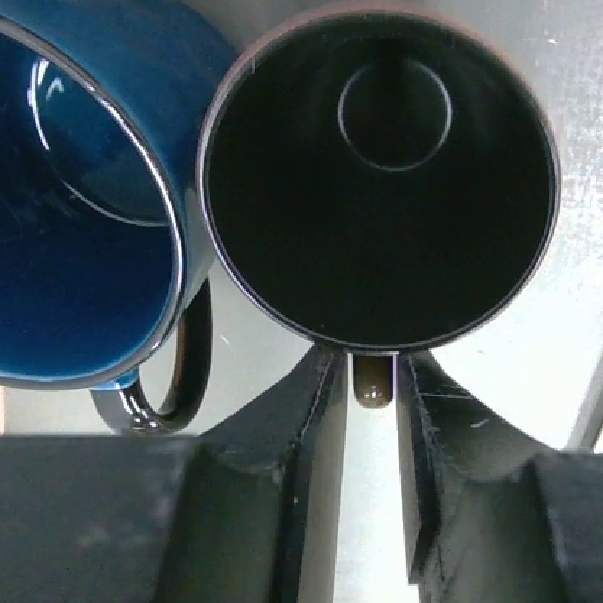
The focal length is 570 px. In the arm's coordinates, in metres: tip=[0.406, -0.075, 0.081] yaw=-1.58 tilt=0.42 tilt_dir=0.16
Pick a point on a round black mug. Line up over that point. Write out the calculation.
Round black mug: pixel (381, 182)
Where the gripper would land: (369, 342)
Gap right in the picture ≈ 0.001 m
Gap up in the picture ≈ 0.032 m
Picture right, in the arm's axes = (cos(yaw), sin(yaw)) = (cos(-1.58), sin(-1.58)) = (-0.009, -1.000)
Picture up, in the arm's axes = (-sin(yaw), cos(yaw)) = (1.000, -0.009)
Move = gap right * picture right + gap up * picture up = 0.001 * (-0.009, -1.000) + 0.032 * (1.000, -0.009) = (0.032, -0.001) m
New position = tip + move = (0.406, -0.075) + (0.032, -0.001) = (0.438, -0.076) m
Length of the move = sqrt(0.032^2 + (-0.001)^2) = 0.032 m
Lined up before the move (within 0.02 m)? 0.032 >= 0.02, so no
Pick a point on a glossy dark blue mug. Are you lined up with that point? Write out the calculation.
Glossy dark blue mug: pixel (28, 198)
Where the gripper would land: (369, 342)
Gap right in the picture ≈ -0.109 m
Gap up in the picture ≈ 0.028 m
Picture right, in the arm's axes = (cos(yaw), sin(yaw)) = (cos(-1.58), sin(-1.58)) = (-0.009, -1.000)
Picture up, in the arm's axes = (-sin(yaw), cos(yaw)) = (1.000, -0.009)
Move = gap right * picture right + gap up * picture up = -0.109 * (-0.009, -1.000) + 0.028 * (1.000, -0.009) = (0.029, 0.109) m
New position = tip + move = (0.406, -0.075) + (0.029, 0.109) = (0.435, 0.034) m
Length of the move = sqrt(0.029^2 + 0.109^2) = 0.113 m
Lined up (within 0.02 m)? 0.113 >= 0.02, so no
